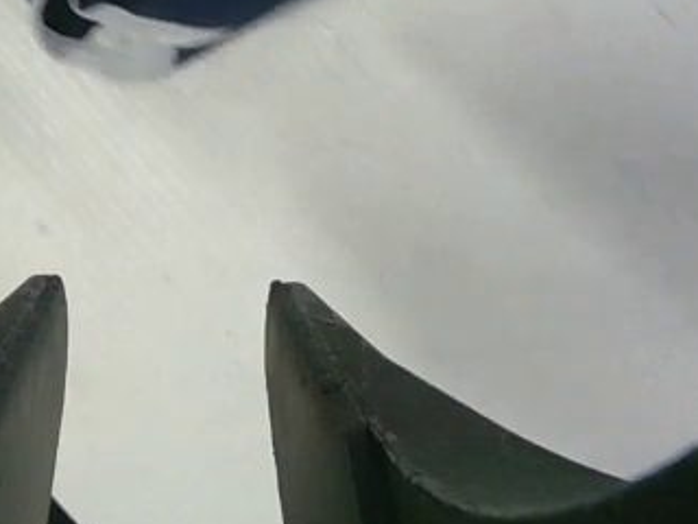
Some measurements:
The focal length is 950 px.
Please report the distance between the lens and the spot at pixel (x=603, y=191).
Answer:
207 mm
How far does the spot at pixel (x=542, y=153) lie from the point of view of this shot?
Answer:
207 mm
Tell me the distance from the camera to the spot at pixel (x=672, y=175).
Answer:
200 mm
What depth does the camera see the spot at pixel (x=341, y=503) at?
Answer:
85 mm
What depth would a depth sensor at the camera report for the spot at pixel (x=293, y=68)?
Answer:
216 mm
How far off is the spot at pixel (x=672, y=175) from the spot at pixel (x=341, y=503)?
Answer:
137 mm
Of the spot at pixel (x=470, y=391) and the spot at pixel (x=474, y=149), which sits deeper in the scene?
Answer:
The spot at pixel (x=470, y=391)
